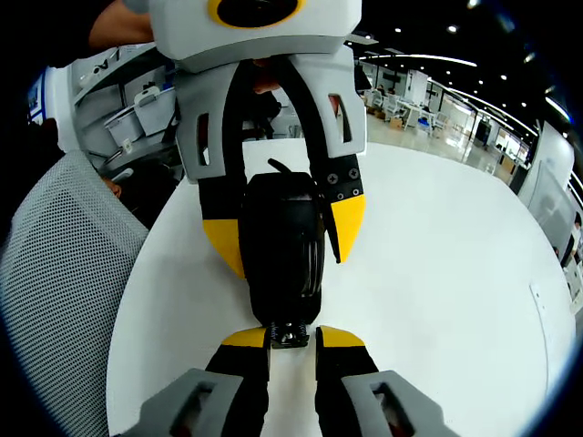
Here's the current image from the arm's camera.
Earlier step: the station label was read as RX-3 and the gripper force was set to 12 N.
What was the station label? The station label was RX-3.
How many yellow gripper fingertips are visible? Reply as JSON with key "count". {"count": 4}
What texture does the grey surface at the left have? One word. Mesh
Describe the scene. A gripper at the top holds a glossy black object over a white table, with a second gripper's fingers reaching in from below. A grey chair is at the left, and a large bright indoor space with a dark ceiling and strip lights is in the background.
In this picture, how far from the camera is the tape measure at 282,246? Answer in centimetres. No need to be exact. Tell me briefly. Around 10 centimeters.
